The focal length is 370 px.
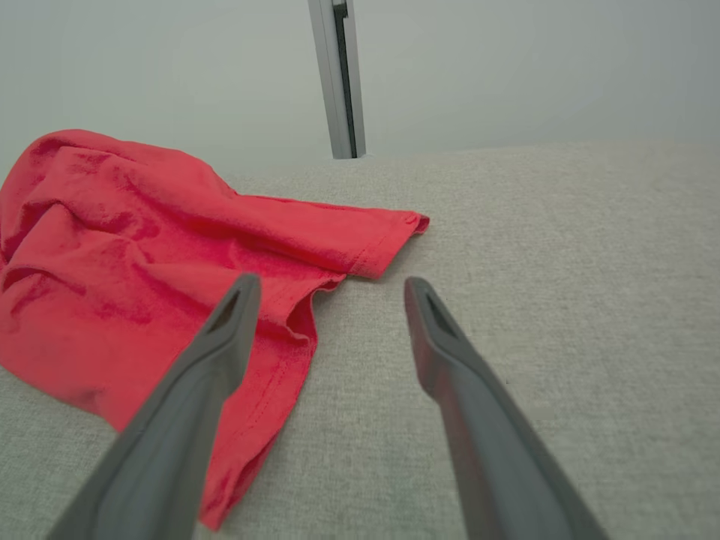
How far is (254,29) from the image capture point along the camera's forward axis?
1.868 ft

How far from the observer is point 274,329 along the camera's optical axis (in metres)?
0.17

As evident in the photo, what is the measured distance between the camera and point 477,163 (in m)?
0.35

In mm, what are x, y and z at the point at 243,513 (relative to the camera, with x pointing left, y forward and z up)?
(45, 138, -94)

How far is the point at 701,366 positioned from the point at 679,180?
0.19m

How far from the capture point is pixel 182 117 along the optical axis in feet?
2.19

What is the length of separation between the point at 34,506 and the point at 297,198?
0.26 m

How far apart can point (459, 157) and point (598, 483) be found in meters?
0.30

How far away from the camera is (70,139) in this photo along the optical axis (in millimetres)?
271

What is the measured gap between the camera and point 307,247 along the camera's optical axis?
0.22 m

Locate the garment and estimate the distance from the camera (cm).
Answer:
(144, 262), 21.2 cm

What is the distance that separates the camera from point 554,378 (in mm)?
168

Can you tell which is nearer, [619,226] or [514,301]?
[514,301]

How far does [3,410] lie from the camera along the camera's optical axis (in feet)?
0.58

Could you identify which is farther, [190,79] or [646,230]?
[190,79]

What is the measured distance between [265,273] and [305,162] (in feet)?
1.70

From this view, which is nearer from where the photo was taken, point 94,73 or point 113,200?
point 113,200

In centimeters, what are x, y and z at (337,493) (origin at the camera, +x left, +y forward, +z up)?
(0.9, 14.1, -8.6)
